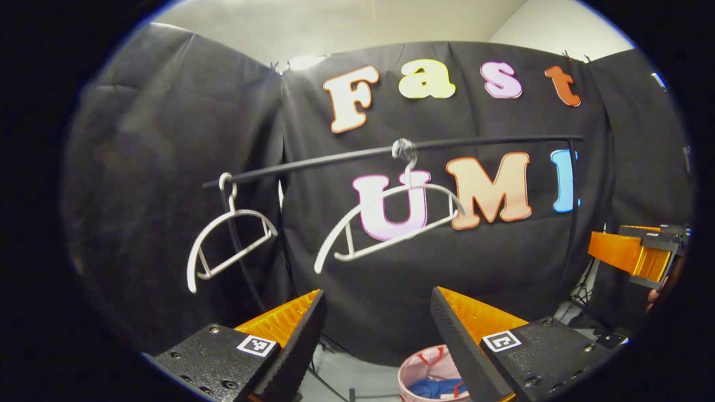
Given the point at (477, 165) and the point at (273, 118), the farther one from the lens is the point at (273, 118).
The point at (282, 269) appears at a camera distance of nine hundred ten millimetres.
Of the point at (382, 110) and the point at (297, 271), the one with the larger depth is the point at (297, 271).
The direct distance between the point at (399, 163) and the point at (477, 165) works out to three hundred thirteen millimetres.
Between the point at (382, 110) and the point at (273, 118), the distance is five hundred seven millimetres.
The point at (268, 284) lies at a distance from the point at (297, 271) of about one hundred sixty-six millimetres.
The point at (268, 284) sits eight hundred twenty-seven millimetres from the camera.
